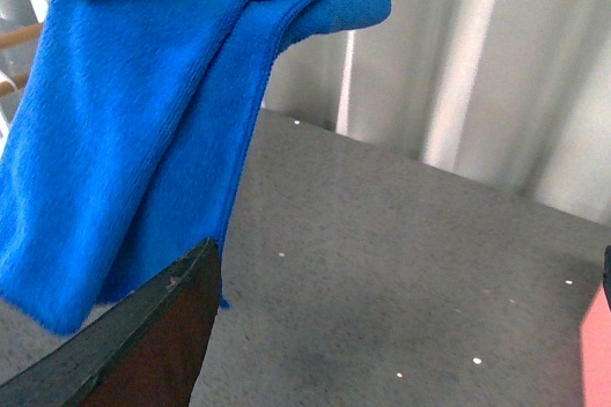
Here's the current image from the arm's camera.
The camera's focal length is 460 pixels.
Question: What left-right shift would put the TCP in line with the towel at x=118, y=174 in millimeters?
Answer: left by 115 millimetres

Question: How far ahead along the tool axis is the towel from the TCP in millimeters?
Answer: 88 millimetres

